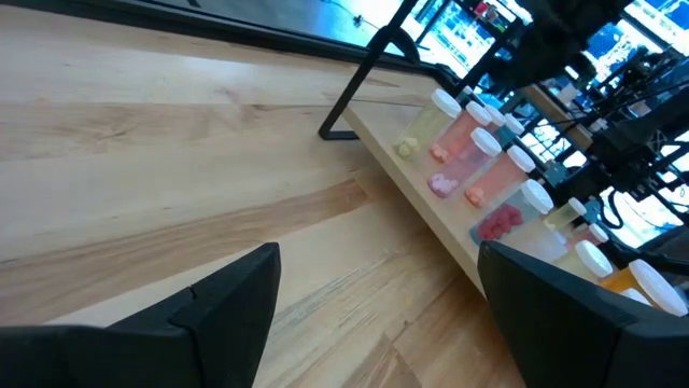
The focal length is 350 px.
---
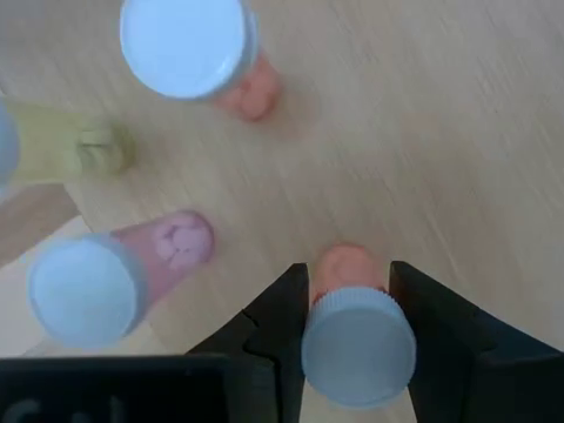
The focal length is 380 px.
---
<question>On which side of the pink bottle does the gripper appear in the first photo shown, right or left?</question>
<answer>left</answer>
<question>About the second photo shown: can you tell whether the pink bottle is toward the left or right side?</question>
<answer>left</answer>
